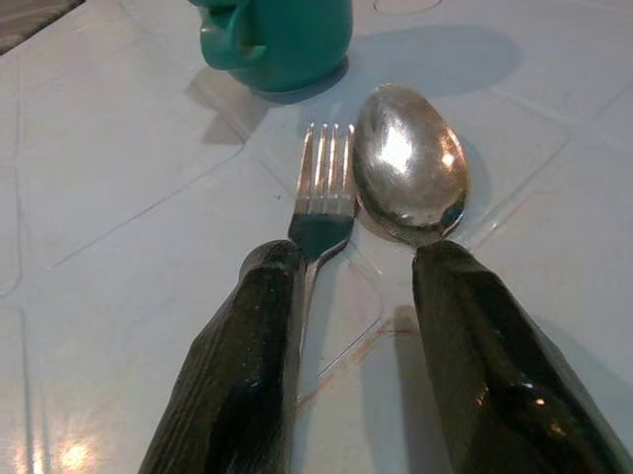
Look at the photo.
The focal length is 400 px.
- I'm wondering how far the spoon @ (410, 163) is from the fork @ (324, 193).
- about 0.033 m
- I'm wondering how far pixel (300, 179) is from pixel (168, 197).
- about 0.057 m
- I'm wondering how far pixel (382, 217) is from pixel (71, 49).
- about 0.316 m
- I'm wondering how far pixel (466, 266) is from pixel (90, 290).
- about 0.123 m
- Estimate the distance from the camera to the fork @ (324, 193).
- about 0.145 m
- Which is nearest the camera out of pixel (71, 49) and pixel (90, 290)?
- pixel (90, 290)
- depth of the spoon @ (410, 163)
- about 0.128 m
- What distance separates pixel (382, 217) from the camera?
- about 0.129 m
